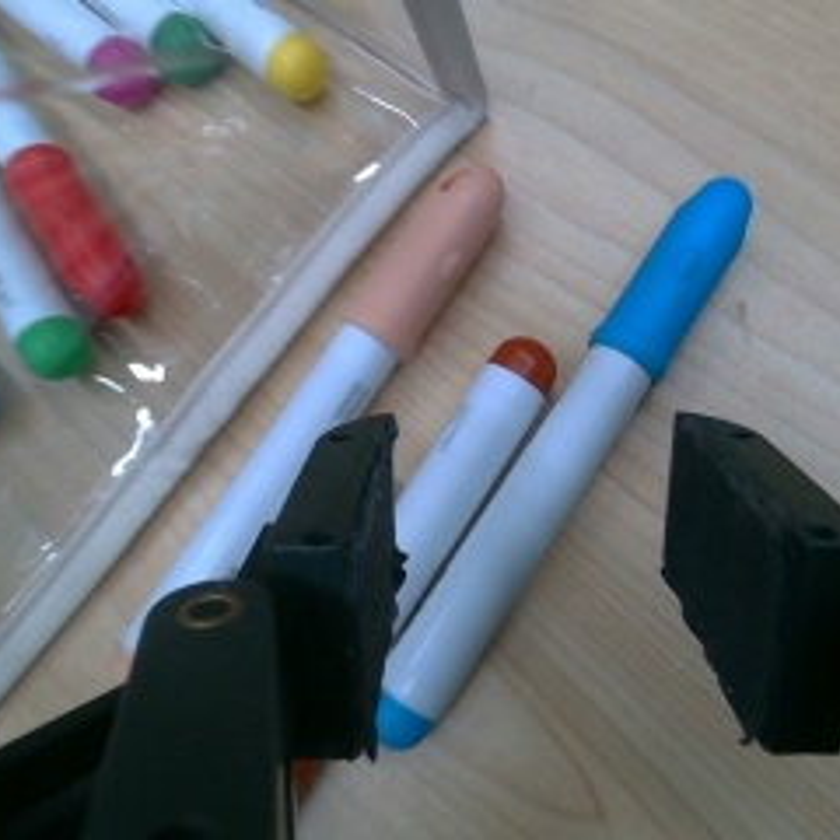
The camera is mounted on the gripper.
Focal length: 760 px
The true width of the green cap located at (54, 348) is 1.4 centimeters.
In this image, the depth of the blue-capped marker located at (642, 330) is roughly 15.4 centimeters.
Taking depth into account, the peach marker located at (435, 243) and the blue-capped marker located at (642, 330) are 4.8 centimeters apart.
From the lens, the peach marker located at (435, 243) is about 16.6 centimeters away.
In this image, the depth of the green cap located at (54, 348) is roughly 16.8 centimeters.
